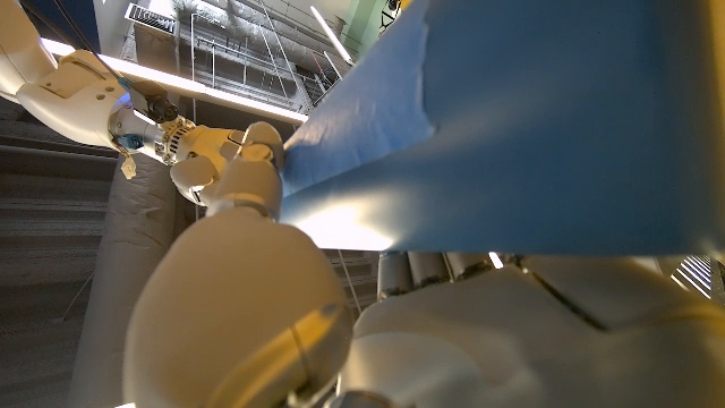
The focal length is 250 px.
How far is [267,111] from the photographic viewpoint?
3.10 meters

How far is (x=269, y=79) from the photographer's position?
227.41 inches
